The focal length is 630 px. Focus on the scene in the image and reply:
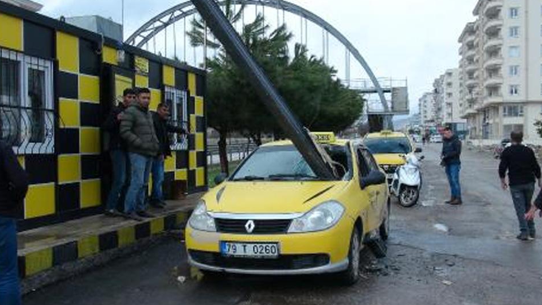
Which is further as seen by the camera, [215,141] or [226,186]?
[215,141]

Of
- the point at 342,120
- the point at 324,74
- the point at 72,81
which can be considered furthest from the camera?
the point at 342,120

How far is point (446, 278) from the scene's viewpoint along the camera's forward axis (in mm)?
7022

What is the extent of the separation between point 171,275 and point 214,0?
10.4ft

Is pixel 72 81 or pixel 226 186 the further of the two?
pixel 72 81

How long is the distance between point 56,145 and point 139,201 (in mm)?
1425

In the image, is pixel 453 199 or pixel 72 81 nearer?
pixel 72 81

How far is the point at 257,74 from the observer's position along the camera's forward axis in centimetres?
732

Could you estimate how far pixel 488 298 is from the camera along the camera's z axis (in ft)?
20.3

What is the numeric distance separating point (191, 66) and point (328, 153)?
562 centimetres

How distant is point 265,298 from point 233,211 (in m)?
0.91

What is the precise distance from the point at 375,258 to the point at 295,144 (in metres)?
1.94

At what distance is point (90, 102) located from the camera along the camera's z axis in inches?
367

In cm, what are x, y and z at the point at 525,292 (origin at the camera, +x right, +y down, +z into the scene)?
(259, 142, 644)

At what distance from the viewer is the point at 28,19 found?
8.03m

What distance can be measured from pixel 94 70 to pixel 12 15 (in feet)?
5.99

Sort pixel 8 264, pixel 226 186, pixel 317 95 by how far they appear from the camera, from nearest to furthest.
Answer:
pixel 8 264 < pixel 226 186 < pixel 317 95

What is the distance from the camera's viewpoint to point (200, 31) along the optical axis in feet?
84.6

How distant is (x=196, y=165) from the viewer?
13.2 m

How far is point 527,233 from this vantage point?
966 cm

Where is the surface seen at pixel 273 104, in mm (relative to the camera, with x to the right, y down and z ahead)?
(26, -567, 7407)

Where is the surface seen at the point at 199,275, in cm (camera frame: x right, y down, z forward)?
(-80, 137, 699)

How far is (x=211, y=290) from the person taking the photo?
6361 millimetres
